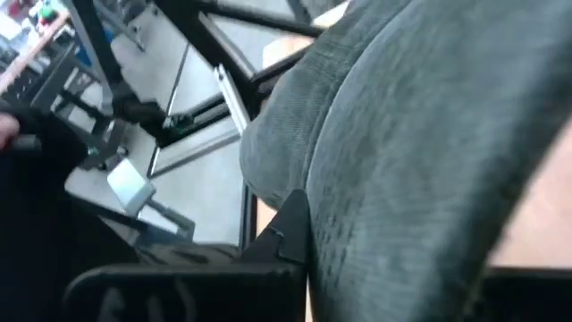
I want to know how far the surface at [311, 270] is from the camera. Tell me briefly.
The camera is separated from the surface at [311, 270] by 77 mm.
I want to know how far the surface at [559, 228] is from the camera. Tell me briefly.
The camera is separated from the surface at [559, 228] by 253 mm.
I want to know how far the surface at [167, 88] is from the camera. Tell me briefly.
The camera is separated from the surface at [167, 88] by 3447 mm.
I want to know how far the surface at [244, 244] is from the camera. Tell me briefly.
The camera is separated from the surface at [244, 244] by 426 mm.
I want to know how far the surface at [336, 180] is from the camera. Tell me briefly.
The camera is separated from the surface at [336, 180] by 80 mm.
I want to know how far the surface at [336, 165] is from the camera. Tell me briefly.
The camera is separated from the surface at [336, 165] by 82 mm.
